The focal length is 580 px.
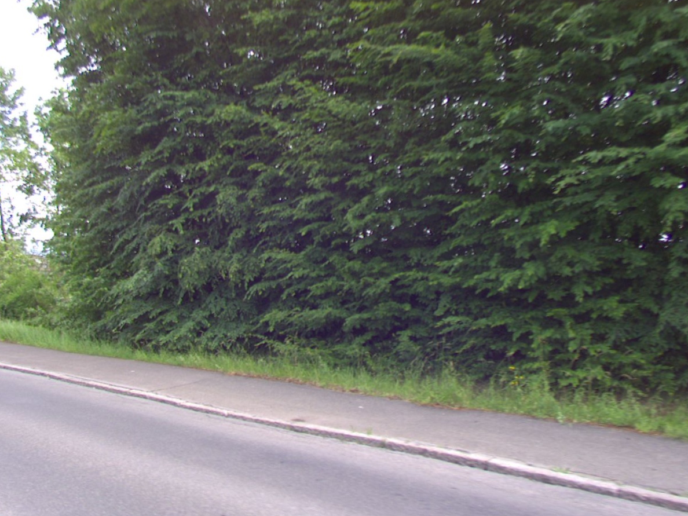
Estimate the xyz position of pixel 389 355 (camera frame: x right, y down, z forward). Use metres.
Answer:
(0.77, 1.65, 10.21)

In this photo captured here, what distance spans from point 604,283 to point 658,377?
4.57ft

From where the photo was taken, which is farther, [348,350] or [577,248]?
[348,350]

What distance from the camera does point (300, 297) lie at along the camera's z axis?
1197cm

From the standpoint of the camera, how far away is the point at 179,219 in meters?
12.4

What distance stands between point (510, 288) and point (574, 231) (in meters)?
1.15

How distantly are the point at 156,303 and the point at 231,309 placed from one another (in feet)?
7.03

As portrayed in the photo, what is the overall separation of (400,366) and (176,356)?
426cm

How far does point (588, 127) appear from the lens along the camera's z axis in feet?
26.9

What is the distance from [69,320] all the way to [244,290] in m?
6.55

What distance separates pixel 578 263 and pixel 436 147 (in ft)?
8.99

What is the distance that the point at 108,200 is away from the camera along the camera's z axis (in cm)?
1495

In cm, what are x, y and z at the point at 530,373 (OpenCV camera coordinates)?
(261, 161, 855)

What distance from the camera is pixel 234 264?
38.9 ft

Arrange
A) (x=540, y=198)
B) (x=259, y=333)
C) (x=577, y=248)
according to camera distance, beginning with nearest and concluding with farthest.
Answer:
(x=577, y=248)
(x=540, y=198)
(x=259, y=333)

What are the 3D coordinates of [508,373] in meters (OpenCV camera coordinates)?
(2.47, 1.71, 9.14)

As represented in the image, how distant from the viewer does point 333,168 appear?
33.1 feet

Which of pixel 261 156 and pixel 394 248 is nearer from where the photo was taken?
pixel 394 248

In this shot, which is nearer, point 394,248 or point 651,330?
point 651,330

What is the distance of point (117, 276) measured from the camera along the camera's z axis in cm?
1365

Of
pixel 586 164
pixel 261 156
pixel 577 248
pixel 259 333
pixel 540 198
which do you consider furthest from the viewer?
pixel 261 156

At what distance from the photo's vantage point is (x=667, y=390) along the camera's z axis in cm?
824

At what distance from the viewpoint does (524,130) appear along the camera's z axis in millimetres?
8229
